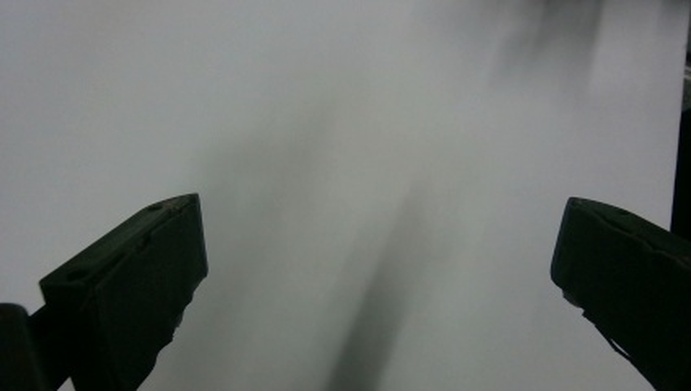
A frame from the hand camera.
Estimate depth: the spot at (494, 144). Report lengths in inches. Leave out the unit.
7.9

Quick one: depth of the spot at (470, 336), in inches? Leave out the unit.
6.4

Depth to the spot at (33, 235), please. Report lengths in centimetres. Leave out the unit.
16.6

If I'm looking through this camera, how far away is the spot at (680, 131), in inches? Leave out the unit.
8.3

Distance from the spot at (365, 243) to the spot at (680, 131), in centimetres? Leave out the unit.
20.5

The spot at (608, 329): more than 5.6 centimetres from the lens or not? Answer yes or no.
Yes.

